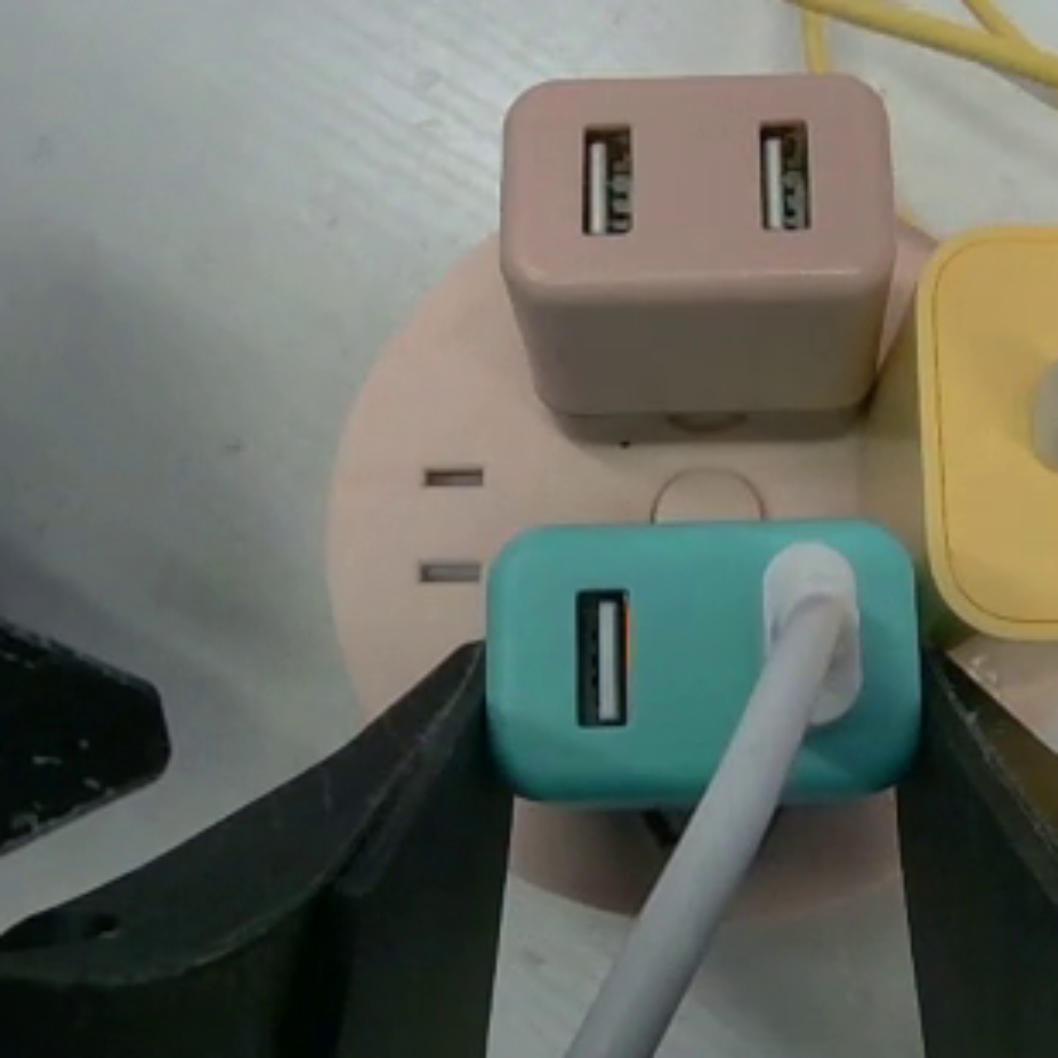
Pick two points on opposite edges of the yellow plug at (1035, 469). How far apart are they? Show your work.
True size ≈ 3.9 cm
Endpoints: (1035, 227), (1035, 638)
Size in pixels = 638 - 227 = 411 px
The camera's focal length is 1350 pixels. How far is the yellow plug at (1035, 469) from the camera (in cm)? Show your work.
Depth = focal length · true size / size in pixels = 1350 · 3.9 / 411 = 12.8 cm
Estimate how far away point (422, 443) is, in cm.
17.7
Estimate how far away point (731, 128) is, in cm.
13.0
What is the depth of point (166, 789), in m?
0.217
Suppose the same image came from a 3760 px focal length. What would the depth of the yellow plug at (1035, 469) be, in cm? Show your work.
Depth = focal length · true size / size in pixels = 3760 · 3.9 / 411 = 35.7 cm
